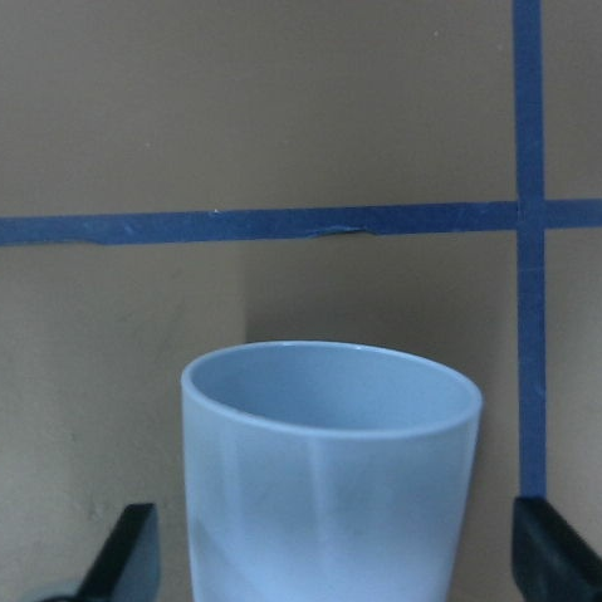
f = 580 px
I need to point straight at the cup at [328, 490]. How much left/right, how much up/down? Roughly is fine.
2 mm left; 13 mm up
Tell me the distance between the camera and the cup at [328, 490]. Roughly is fine.
144 mm
